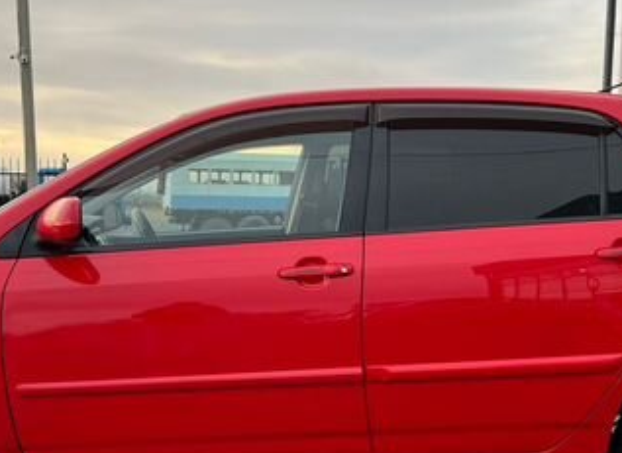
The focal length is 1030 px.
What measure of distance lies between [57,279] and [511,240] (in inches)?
62.9

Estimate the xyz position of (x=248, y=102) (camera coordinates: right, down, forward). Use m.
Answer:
(-0.23, -0.45, 3.85)

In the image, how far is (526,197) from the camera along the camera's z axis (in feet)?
12.6

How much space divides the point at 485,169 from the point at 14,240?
1.71m

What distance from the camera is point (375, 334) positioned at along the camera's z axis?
3598 mm

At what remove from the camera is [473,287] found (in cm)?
365

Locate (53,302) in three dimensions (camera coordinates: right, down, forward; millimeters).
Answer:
(-878, 261, 3482)

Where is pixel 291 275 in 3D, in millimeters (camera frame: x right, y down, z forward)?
(-69, 171, 3581)

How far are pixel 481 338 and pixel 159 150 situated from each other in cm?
133

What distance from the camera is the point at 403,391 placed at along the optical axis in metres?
3.63

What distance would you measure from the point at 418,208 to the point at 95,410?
4.44ft

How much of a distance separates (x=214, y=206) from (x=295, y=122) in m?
0.44

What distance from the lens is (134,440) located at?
354 centimetres

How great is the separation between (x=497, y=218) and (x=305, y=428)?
1024mm

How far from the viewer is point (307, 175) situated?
380 centimetres

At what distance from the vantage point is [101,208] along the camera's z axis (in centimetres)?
366

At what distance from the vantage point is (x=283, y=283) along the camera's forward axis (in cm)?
357

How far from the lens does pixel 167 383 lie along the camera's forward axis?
11.5ft
